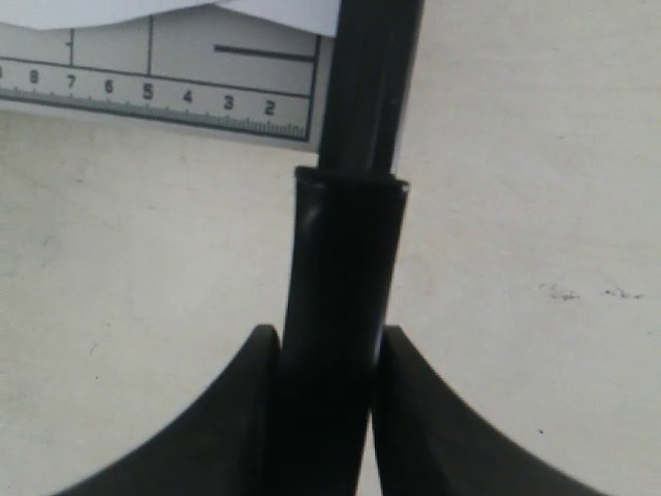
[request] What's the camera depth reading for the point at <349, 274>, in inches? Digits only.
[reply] 3.5
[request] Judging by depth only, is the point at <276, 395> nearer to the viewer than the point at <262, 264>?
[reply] yes
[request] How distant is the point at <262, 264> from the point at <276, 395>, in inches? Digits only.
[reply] 2.7
